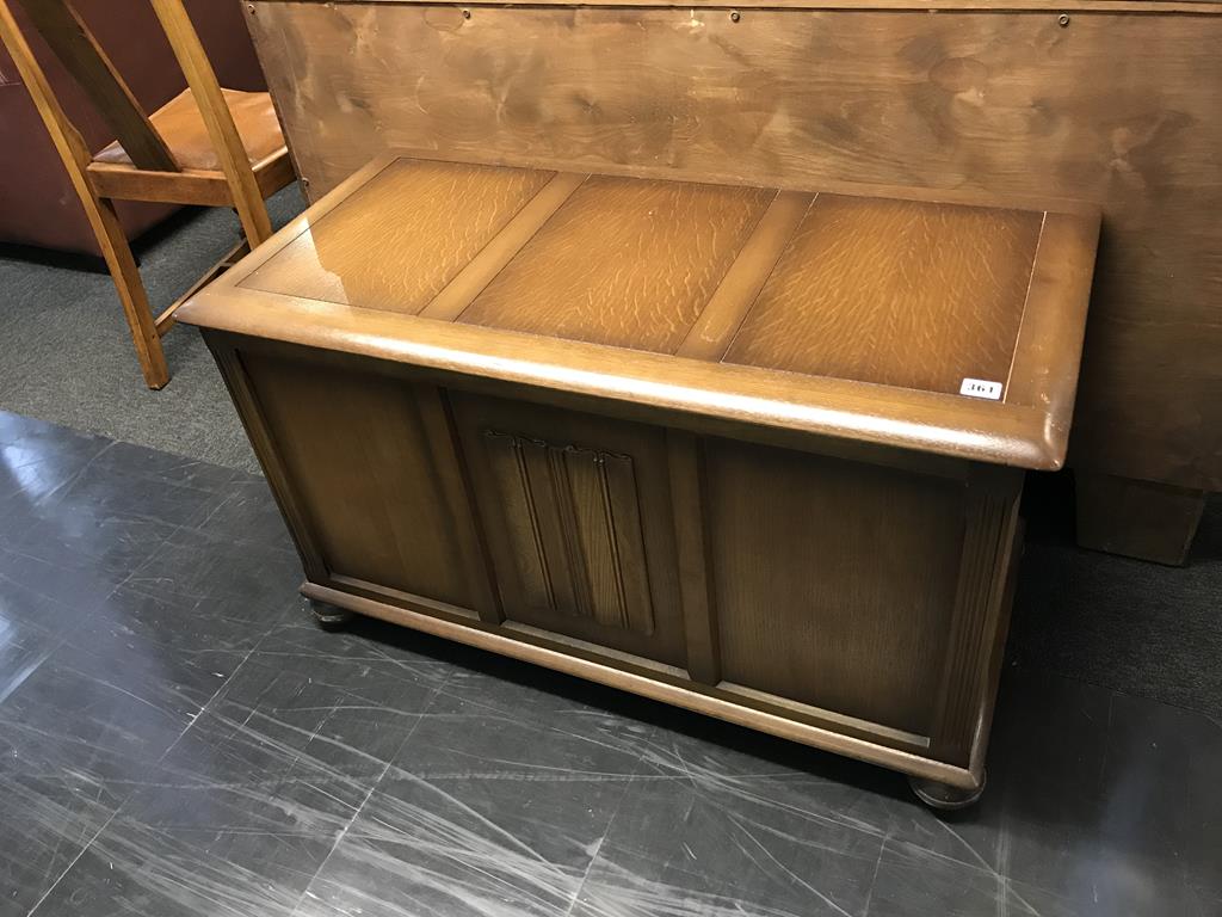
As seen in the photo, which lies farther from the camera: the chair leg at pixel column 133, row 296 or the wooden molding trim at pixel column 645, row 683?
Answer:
The chair leg is farther.
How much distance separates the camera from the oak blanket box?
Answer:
Somewhere near 158cm.
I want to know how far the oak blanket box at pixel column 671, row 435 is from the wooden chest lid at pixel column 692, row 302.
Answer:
The distance is about 14cm.
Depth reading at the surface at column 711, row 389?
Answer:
Roughly 151cm.
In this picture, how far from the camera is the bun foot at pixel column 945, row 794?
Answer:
Looks like 171cm.
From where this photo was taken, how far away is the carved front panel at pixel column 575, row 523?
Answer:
Around 173cm.
